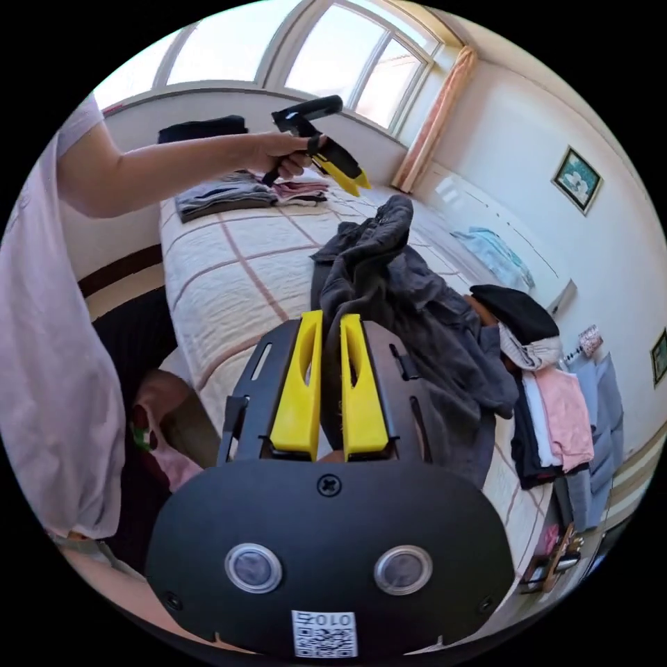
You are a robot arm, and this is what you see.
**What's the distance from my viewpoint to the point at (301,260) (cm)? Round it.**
Somewhere near 39 centimetres.

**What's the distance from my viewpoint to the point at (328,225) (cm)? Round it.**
Somewhere near 54 centimetres.

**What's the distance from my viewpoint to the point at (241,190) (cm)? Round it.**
Somewhere near 43 centimetres.

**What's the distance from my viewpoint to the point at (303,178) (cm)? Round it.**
Somewhere near 53 centimetres.

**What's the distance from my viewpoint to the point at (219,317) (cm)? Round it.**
Somewhere near 27 centimetres.

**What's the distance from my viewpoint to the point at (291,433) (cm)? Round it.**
Somewhere near 6 centimetres.

